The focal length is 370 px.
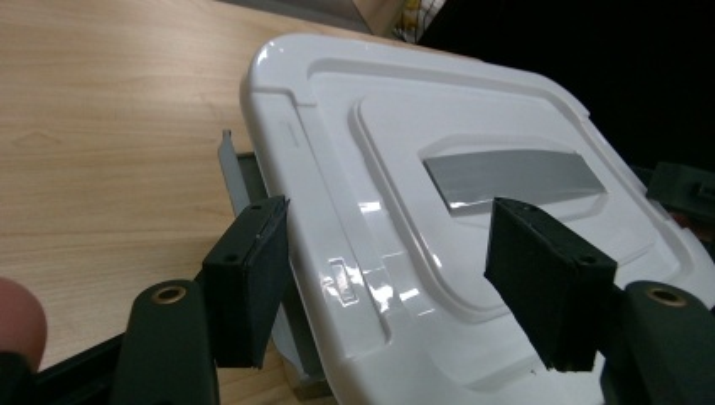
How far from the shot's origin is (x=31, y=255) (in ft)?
0.59

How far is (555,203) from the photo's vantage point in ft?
0.64

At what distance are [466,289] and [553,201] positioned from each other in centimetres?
10.2

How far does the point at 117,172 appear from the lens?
0.734 feet

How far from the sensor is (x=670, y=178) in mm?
216

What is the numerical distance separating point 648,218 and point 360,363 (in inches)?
8.74

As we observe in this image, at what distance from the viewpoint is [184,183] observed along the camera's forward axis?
241 millimetres

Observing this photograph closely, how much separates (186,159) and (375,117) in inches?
5.85

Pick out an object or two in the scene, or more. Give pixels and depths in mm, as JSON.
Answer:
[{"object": "grey side latch", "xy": [231, 169], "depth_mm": 136}]

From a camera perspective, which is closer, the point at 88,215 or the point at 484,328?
the point at 484,328

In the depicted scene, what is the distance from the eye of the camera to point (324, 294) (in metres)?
0.09

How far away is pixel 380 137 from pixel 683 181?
7.41 inches

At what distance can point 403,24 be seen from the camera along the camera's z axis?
2011 millimetres

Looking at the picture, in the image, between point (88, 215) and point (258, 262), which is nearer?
point (258, 262)

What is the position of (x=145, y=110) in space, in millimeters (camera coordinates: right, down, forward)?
(-150, -65, 259)

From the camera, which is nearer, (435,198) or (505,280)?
(505,280)

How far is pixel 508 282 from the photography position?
0.09 metres

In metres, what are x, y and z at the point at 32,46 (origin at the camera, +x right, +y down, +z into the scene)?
(-0.219, -0.105, 0.246)
